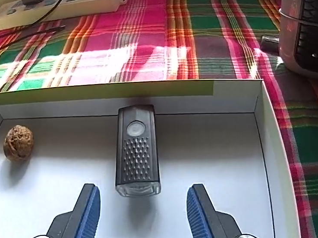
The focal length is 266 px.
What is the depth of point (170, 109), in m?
0.208
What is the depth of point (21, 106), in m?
0.228
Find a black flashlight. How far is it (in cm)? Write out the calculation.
Pixel: (136, 149)
Endpoints: (116, 152), (156, 149)
Size in the image = sqrt((156 - 116)^2 + (152 - 149)^2) = 40 px
Physical size: about 2.6 cm
Distance = focal length * physical size / size in the image = 266 * 2.6 / 40 = 17.3 cm
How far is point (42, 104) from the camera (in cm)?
22.2
